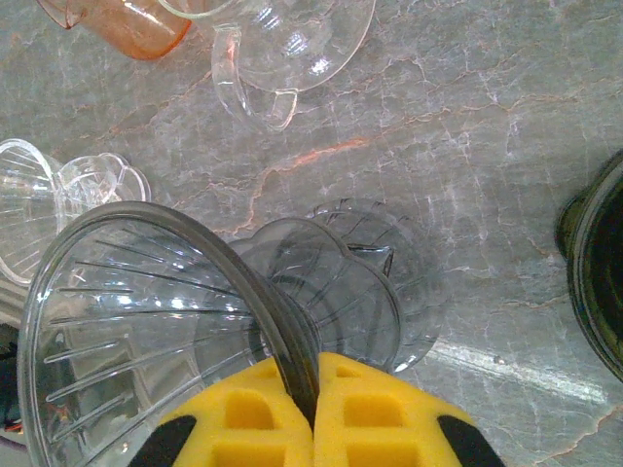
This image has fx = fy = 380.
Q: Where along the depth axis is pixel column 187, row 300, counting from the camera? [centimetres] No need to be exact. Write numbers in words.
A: Fourteen centimetres.
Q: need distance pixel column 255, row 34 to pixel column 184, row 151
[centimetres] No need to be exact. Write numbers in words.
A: Eleven centimetres.
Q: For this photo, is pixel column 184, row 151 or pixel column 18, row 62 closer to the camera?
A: Pixel column 184, row 151.
